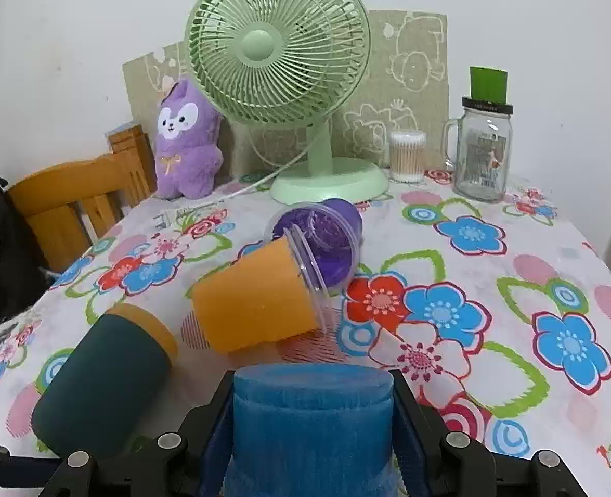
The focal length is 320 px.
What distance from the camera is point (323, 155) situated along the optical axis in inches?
17.93

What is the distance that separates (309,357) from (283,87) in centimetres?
27.4

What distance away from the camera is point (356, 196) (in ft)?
1.39

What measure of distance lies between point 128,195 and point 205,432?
675 millimetres

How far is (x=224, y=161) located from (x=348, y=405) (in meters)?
0.59

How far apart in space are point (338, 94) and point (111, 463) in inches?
14.51

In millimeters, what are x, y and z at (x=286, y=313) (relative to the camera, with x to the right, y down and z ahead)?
(-12, 39, 193)

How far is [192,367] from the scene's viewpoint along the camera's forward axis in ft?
0.70

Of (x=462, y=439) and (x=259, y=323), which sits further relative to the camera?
(x=259, y=323)

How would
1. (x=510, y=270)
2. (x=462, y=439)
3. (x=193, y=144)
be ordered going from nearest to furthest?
(x=462, y=439) < (x=510, y=270) < (x=193, y=144)

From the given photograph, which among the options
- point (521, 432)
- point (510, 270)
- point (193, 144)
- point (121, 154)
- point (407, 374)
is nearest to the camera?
point (521, 432)

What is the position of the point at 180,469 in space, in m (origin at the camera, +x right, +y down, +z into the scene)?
(-0.034, 0.056, 0.065)

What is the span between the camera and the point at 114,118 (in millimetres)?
581

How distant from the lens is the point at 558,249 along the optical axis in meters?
0.29

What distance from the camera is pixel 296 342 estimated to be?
0.734 ft

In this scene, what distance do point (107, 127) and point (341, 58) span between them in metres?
0.57

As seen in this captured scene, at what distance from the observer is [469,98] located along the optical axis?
1.183 feet

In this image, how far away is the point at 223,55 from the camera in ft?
1.00

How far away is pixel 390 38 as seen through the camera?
43.7 cm

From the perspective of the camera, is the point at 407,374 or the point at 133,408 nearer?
the point at 133,408

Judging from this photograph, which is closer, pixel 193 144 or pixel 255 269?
pixel 255 269

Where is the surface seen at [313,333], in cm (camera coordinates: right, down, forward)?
(0.6, 6.3, 23.0)

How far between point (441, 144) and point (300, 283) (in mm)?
454
